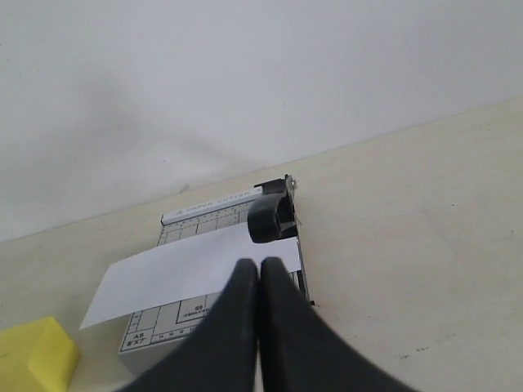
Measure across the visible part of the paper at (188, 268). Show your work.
Physical size ≈ 25.0 cm
Opposite edges: (94, 294), (295, 239)
Size in the image = √((295 − 94)² + (294 − 239)²) = 208 px
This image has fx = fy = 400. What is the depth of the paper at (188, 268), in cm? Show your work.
Depth = focal length × physical size / size in the image = 400 × 25.0 / 208 = 48.1 cm
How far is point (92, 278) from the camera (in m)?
0.581
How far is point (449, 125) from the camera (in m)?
0.627
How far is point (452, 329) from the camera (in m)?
0.334
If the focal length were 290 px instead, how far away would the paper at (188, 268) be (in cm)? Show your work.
Depth = focal length × physical size / size in the image = 290 × 25.0 / 208 = 34.9 cm
